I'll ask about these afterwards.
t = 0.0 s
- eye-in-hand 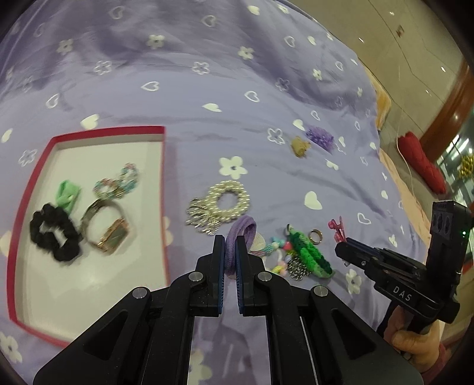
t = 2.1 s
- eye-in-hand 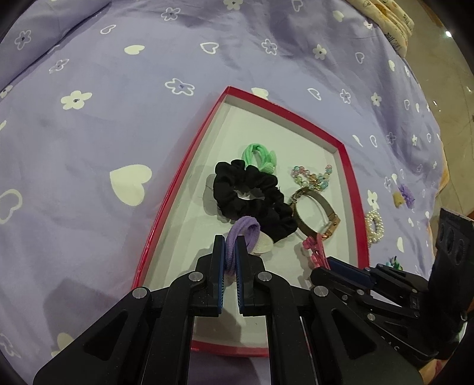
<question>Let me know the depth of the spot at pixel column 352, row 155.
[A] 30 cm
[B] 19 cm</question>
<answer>[A] 30 cm</answer>
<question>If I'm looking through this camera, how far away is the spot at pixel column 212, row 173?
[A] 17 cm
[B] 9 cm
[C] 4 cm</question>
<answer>[A] 17 cm</answer>
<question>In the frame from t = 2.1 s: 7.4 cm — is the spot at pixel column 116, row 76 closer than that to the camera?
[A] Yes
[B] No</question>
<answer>[B] No</answer>
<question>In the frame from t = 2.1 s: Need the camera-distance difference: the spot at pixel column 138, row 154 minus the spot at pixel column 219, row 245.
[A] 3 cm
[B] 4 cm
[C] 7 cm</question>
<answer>[B] 4 cm</answer>
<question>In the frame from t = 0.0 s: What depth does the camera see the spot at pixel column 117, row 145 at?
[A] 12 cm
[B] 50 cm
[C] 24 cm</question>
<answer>[C] 24 cm</answer>
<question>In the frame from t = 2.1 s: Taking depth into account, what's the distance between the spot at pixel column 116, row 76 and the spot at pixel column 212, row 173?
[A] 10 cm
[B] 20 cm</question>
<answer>[B] 20 cm</answer>
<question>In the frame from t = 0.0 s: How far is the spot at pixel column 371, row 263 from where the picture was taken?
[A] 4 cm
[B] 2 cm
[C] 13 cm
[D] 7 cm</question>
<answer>[C] 13 cm</answer>
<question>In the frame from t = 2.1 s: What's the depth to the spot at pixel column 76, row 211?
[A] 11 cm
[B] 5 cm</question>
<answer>[A] 11 cm</answer>
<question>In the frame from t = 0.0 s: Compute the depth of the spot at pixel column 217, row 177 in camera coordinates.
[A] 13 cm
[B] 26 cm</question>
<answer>[B] 26 cm</answer>
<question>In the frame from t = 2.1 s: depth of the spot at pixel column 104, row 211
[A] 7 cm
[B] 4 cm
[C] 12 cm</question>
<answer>[C] 12 cm</answer>
